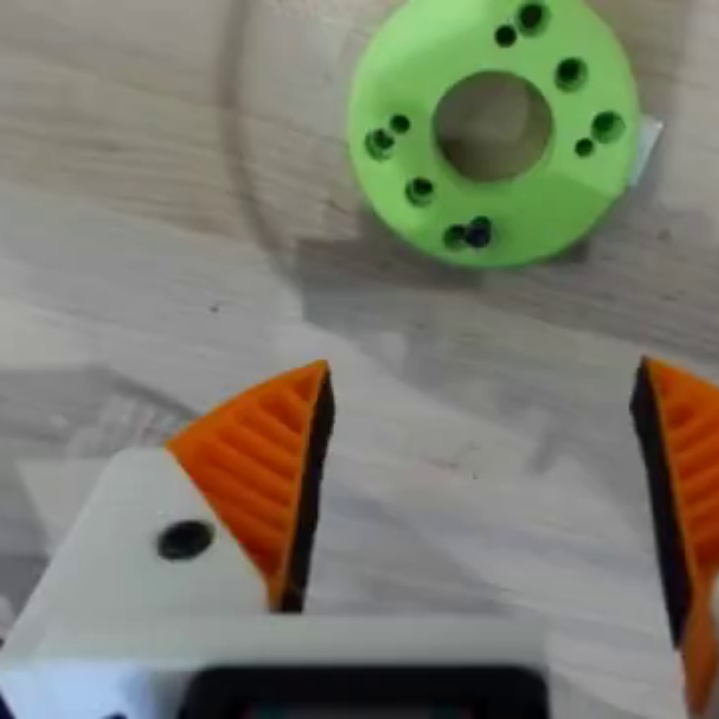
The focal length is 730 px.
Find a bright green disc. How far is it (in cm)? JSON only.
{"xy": [446, 40], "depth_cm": 21.1}
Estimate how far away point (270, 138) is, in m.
0.245
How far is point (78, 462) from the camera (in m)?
0.309
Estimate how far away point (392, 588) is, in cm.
34.1
